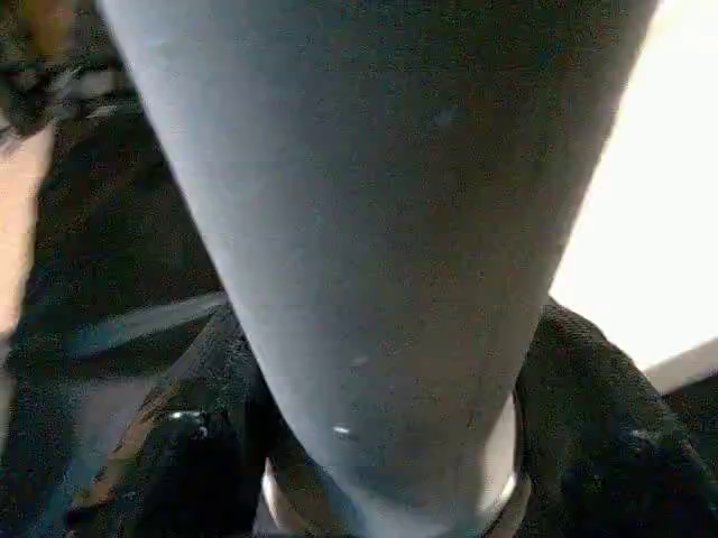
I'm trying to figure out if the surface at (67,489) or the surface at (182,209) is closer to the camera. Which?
The surface at (67,489)
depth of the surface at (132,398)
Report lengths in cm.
14.7 cm
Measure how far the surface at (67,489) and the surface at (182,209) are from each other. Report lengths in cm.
12.1 cm
